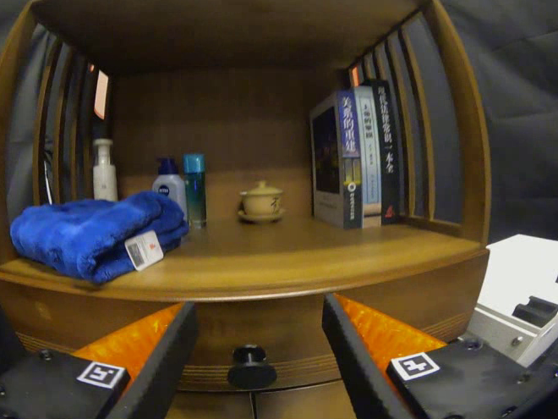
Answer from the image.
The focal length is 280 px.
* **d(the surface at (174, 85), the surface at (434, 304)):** 64.0 centimetres
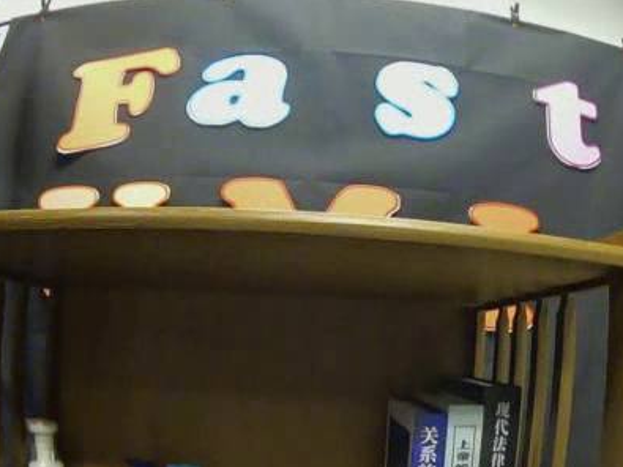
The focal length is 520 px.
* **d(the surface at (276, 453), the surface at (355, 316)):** 22.3 centimetres
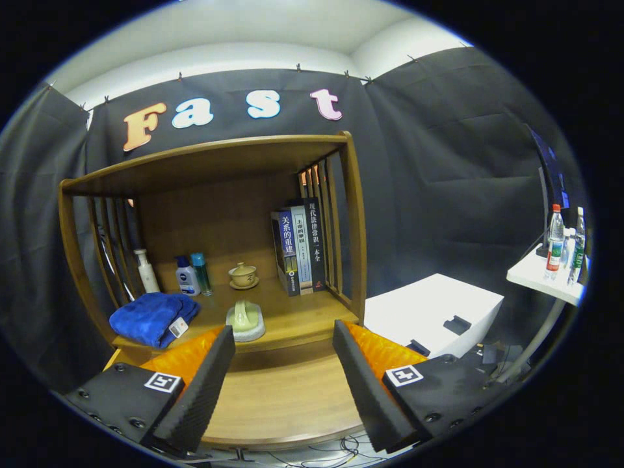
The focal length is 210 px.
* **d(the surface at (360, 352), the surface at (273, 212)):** 51.4 centimetres
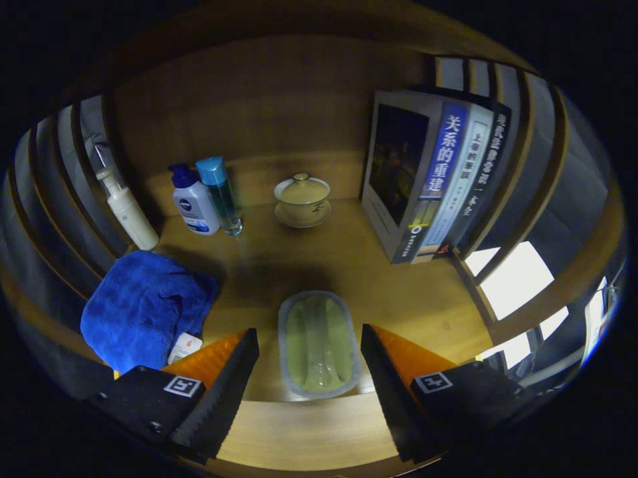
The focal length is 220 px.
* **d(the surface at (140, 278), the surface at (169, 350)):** 10.0 centimetres
